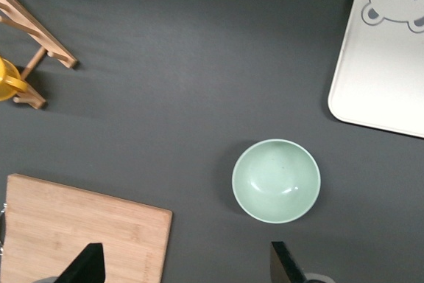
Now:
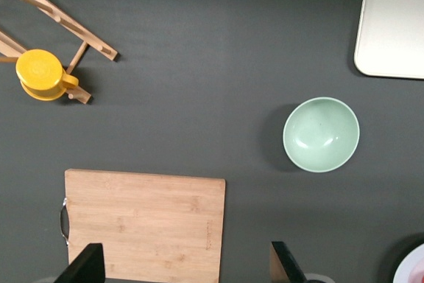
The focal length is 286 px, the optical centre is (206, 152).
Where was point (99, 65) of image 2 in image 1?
[58, 71]
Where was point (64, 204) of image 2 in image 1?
[3, 209]
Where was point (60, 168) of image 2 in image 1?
[4, 171]
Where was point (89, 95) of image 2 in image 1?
[42, 100]
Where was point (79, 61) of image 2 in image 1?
[37, 64]
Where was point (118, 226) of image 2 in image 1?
[55, 242]
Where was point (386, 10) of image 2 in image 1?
[369, 52]
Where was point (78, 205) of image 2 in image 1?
[17, 213]
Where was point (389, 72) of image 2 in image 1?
[366, 121]
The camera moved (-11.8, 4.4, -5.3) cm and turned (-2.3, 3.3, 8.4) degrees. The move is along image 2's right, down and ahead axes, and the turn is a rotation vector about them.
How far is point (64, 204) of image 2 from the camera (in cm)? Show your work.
Same point in image 1: (3, 209)
Lens distortion: small
With the camera's turn undone = (3, 209) rotated by (2.3, -3.3, -8.4) degrees = (-10, 231)
Parallax in x = -10 - 64 = -74 px
Pixels from centre = -10 - 206 = -216 px
Depth = (focal length · move right - pixels from centre · move ahead) / parallax = (286 · (-11.8) - (-216) · (-5.3)) / (-74) = (-3374.8 - 1144.8) / (-74) = -4519.6 / (-74) = 61.1 cm
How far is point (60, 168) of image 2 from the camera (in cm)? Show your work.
Same point in image 1: (4, 171)
Lens distortion: small
With the camera's turn undone = (4, 171) rotated by (2.3, -3.3, -8.4) degrees = (-16, 192)
Parallax in x = -16 - 60 = -76 px
Pixels from centre = -16 - 206 = -222 px
Depth = (focal length · move right - pixels from centre · move ahead) / parallax = (286 · (-11.8) - (-222) · (-5.3)) / (-76) = (-3374.8 - 1176.6) / (-76) = -4551.4 / (-76) = 59.9 cm
